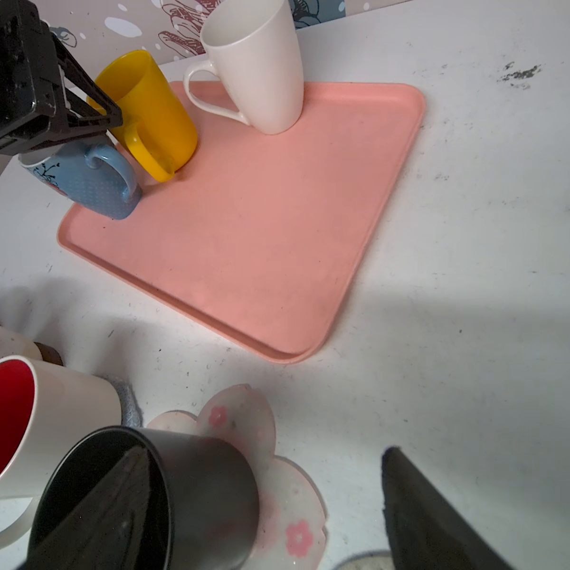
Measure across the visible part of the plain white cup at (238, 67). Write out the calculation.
True span ≈ 10.7 cm
Edges: (188, 67), (302, 67)
Span in pixels = 302 − 188 = 114 px
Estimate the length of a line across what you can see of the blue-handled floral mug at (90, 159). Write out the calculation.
True span ≈ 7.1 cm
Edges: (67, 196), (105, 137)
Span in pixels = √((105 − 67)² + (196 − 137)²) = 70 px
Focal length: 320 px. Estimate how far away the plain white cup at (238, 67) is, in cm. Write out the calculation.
Distance from the camera = focal length × true span ÷ span in pixels = 320 × 10.7 ÷ 114 = 30.0 cm
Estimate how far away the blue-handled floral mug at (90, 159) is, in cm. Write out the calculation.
Distance from the camera = focal length × true span ÷ span in pixels = 320 × 7.1 ÷ 70 = 32.5 cm
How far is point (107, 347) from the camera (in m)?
0.318
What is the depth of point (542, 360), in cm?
18.9
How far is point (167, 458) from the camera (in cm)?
14.8
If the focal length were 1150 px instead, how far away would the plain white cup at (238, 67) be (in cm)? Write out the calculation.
Distance from the camera = focal length × true span ÷ span in pixels = 1150 × 10.7 ÷ 114 = 107.9 cm
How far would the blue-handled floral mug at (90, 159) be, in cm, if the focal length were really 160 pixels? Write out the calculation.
Distance from the camera = focal length × true span ÷ span in pixels = 160 × 7.1 ÷ 70 = 16.2 cm
